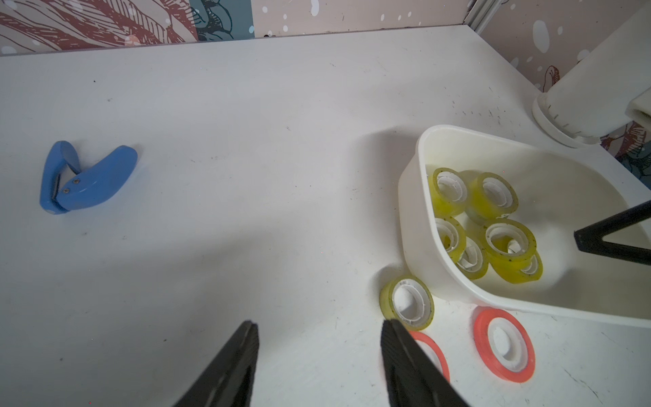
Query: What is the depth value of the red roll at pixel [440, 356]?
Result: 18.9 cm.
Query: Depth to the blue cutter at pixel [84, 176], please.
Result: 18.0 cm.
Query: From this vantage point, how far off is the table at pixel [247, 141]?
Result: 26.0 cm.
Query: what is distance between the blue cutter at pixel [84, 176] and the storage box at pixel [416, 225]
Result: 27.4 cm.
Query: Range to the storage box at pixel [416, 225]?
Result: 20.0 cm.
